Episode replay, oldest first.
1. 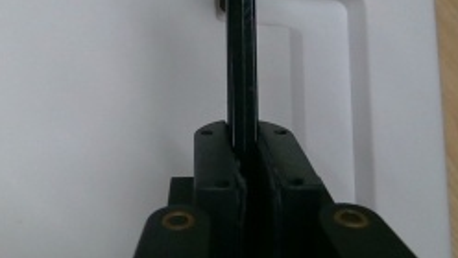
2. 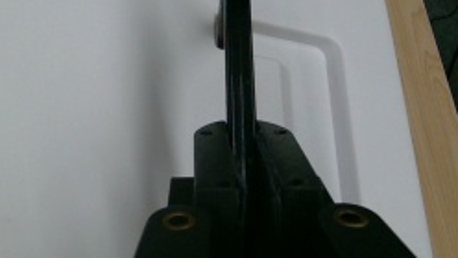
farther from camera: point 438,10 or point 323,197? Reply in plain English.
Point 438,10 is the more distant one.
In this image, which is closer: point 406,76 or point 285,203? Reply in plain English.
Should be point 285,203.
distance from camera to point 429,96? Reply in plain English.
Its depth is about 16.5 in.
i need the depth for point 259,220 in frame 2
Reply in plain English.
It's roughly 3.6 in from the lens.
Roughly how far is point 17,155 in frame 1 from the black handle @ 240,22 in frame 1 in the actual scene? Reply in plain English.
It comes to 4.6 in.
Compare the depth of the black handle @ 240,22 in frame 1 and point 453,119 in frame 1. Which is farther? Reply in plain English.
Point 453,119 in frame 1 is more distant.
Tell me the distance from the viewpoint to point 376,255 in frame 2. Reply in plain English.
About 2.5 in.
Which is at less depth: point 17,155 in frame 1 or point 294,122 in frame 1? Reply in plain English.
It's point 17,155 in frame 1.
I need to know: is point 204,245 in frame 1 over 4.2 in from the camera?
No
